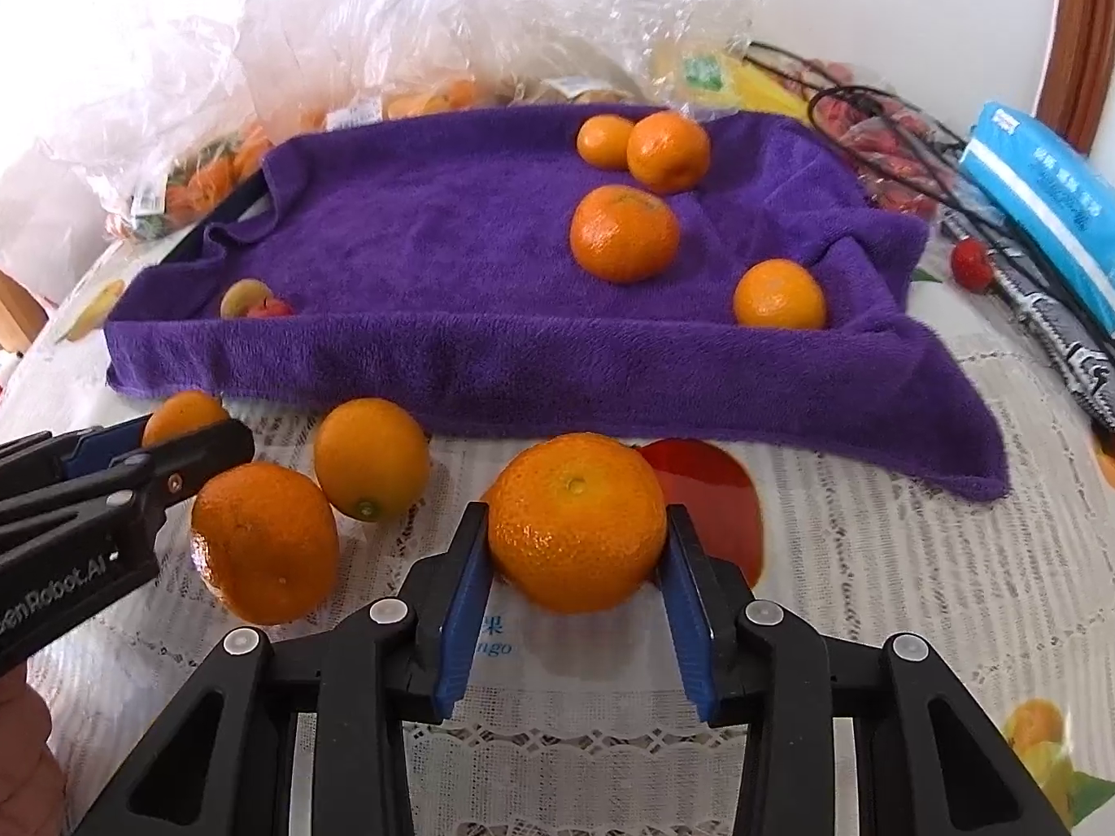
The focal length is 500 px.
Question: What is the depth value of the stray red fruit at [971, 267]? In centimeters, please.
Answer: Approximately 19.1 cm.

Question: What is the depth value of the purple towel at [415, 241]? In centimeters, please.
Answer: Approximately 23.0 cm.

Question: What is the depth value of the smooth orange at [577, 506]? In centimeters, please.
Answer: Approximately 10.0 cm.

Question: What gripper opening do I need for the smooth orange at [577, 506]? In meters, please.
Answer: Something like 0.038 m.

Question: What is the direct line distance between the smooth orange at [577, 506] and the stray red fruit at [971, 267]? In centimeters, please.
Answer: Looks like 23.6 cm.

